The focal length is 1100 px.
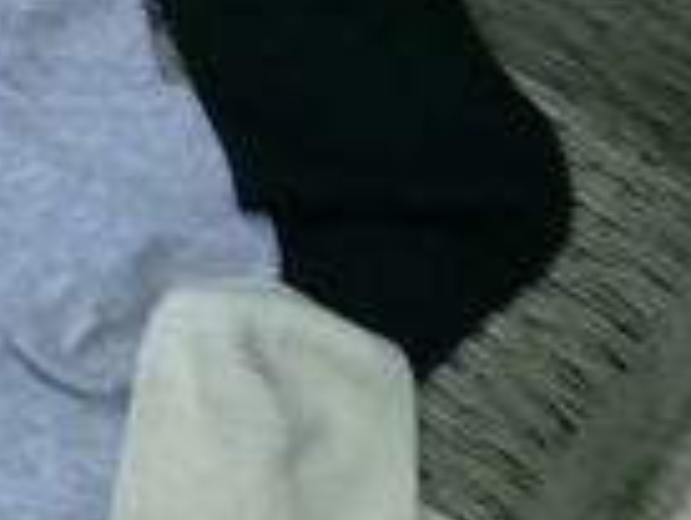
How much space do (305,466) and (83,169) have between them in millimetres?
93

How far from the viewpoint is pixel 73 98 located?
0.28 meters

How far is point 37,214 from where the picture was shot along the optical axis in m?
0.27

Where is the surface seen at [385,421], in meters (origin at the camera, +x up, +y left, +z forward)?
(-0.040, -0.010, 0.271)

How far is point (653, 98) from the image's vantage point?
297mm

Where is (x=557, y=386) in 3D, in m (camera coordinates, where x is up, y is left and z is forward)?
(-0.033, -0.055, 0.283)

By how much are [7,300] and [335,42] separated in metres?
0.11

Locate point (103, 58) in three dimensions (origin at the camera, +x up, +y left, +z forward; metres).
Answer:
(0.054, 0.065, 0.298)

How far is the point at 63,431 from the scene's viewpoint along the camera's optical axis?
26.3 cm

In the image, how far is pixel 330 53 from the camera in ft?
0.97

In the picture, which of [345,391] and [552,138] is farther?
[552,138]

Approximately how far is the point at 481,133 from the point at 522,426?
0.251 ft

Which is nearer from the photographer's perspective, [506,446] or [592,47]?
[506,446]

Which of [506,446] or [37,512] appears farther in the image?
[506,446]

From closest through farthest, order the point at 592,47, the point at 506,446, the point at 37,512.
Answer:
the point at 37,512 < the point at 506,446 < the point at 592,47

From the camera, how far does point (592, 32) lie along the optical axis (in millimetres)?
301

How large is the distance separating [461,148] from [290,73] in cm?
5.0

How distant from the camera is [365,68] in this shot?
0.964ft

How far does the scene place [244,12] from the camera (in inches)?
11.77

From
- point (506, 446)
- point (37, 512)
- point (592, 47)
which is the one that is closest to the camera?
point (37, 512)

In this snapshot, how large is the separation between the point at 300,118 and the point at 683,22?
10.6cm

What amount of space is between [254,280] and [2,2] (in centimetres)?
9.7

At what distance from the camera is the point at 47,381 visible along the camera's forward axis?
0.26 m
